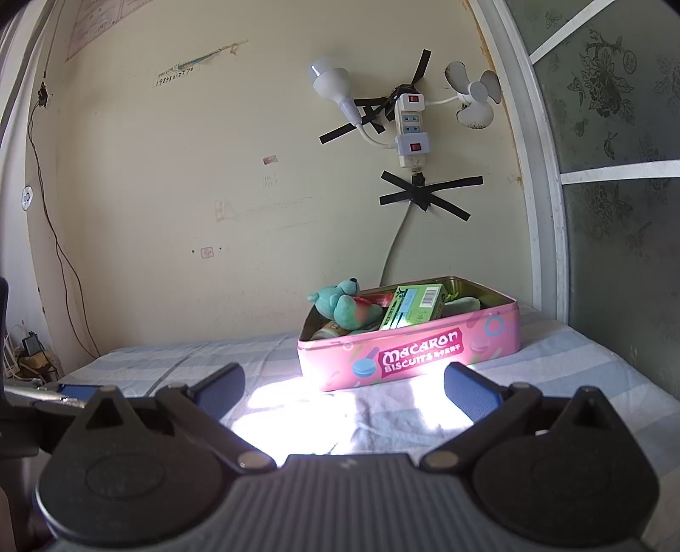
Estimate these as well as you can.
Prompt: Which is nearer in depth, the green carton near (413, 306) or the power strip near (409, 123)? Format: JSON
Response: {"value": "green carton"}

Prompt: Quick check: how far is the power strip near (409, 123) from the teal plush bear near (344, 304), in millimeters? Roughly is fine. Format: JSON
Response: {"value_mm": 393}

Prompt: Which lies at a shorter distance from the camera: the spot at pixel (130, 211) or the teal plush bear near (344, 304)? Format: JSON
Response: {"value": "teal plush bear near (344, 304)"}

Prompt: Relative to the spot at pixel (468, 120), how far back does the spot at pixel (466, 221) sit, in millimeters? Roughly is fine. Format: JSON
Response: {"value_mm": 180}

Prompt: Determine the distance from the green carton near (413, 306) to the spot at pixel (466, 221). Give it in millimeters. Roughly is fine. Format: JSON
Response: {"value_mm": 310}

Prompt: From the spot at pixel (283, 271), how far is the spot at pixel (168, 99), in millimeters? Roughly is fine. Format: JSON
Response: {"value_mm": 558}

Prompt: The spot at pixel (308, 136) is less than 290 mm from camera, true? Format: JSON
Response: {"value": false}

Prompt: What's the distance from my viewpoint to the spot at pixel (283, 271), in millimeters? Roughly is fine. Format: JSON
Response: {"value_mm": 687}

